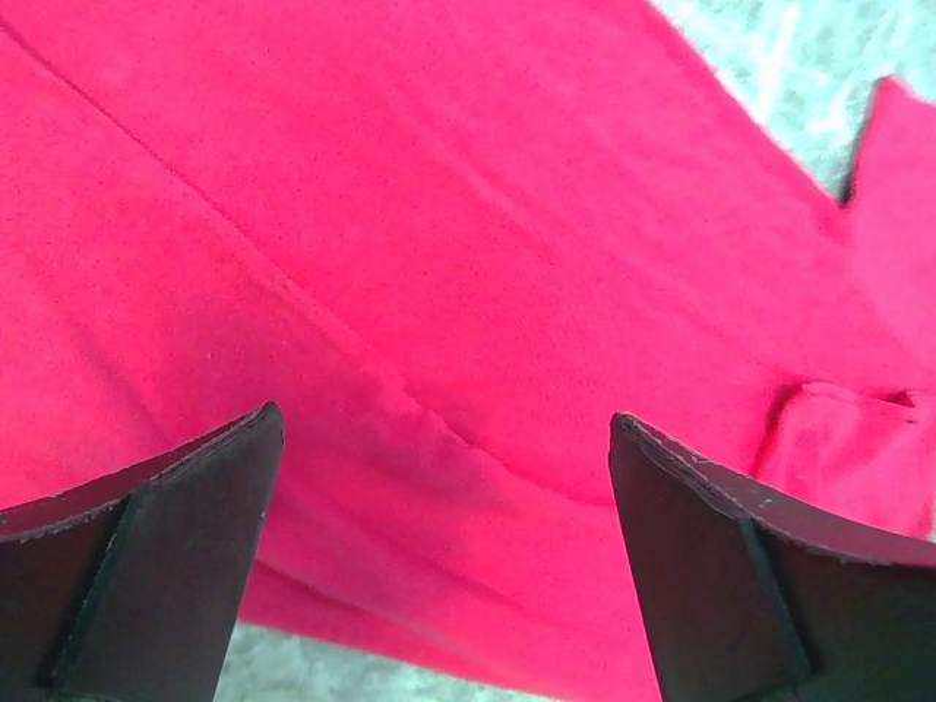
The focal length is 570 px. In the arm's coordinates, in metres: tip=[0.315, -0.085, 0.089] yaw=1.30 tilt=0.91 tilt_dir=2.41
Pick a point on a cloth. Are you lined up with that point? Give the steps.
Cloth: at (462, 233)
Where the gripper would land, going straight down: (352, 384)
Offset right in the image ≈ 0.045 m
Offset up in the image ≈ 0.058 m
Image right, in the arm's axes = (cos(yaw), sin(yaw)) = (cos(1.30), sin(1.30)) = (0.267, 0.964)
Image up, in the arm's axes = (-sin(yaw), cos(yaw)) = (-0.964, 0.267)
Move = offset right * image right + offset up * image up = 0.045 * (0.267, 0.964) + 0.058 * (-0.964, 0.267) = (-0.044, 0.059) m
New position = tip + move = (0.315, -0.085) + (-0.044, 0.059) = (0.271, -0.026) m
Distance to move = sqrt((-0.044)^2 + 0.059^2) = 0.074 m
Lined up (within 0.02 m)? 0.074 >= 0.02, so no
